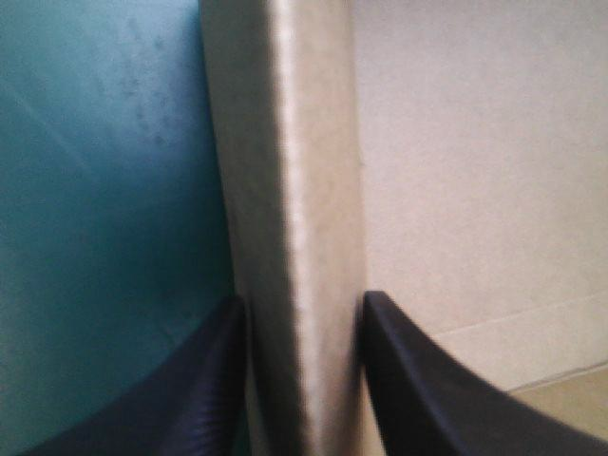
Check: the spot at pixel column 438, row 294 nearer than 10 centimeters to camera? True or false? false
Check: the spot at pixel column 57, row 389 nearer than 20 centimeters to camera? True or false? true
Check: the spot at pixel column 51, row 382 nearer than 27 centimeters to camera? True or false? true
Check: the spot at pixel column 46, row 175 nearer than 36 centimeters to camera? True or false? true
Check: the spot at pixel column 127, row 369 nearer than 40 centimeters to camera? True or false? true
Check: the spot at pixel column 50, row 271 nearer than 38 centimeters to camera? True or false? true
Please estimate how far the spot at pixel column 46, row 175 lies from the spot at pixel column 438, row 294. About 14.1 centimeters apart.
